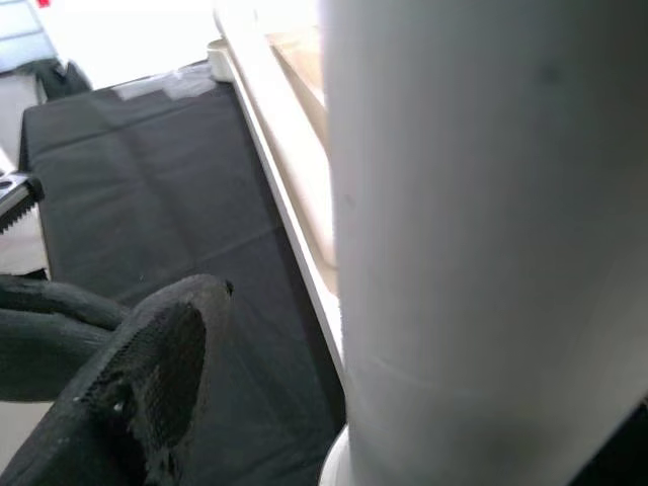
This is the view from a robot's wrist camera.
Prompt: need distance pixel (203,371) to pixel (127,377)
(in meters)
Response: About 0.019 m

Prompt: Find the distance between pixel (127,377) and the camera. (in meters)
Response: About 0.063 m

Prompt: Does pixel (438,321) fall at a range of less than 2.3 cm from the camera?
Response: No

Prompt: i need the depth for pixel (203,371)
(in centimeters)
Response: About 8.0 cm

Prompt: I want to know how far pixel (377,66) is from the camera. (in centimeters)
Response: About 4.7 cm

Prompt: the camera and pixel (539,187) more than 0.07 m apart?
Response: No

